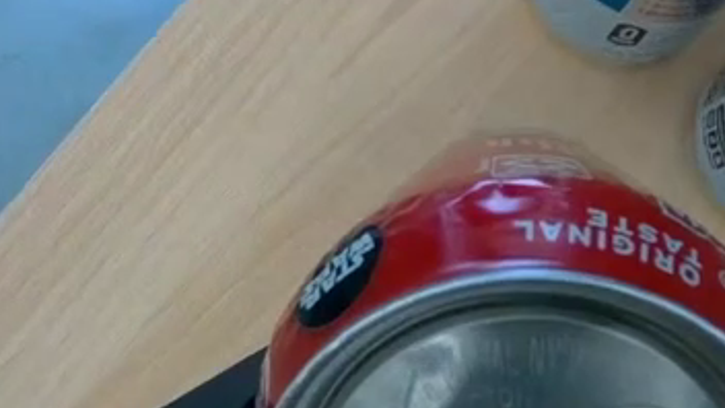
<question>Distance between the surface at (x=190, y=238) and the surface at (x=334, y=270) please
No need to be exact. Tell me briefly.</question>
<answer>About 12 centimetres, straight-line.</answer>
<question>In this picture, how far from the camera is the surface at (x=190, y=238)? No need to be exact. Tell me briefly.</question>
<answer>Roughly 19 centimetres.</answer>
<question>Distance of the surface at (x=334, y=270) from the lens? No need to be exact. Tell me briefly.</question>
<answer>8 centimetres from the camera.</answer>
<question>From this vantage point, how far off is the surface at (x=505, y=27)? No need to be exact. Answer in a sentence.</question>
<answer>I'd say 20 centimetres.</answer>
